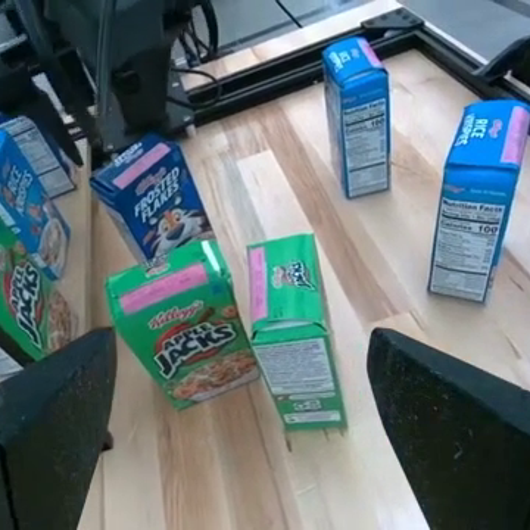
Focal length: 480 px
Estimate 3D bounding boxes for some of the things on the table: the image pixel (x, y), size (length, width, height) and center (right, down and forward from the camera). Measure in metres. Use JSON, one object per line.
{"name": "green cereal box", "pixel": [290, 342], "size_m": [0.069, 0.040, 0.125], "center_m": [0.022, 0.053, 0.309]}

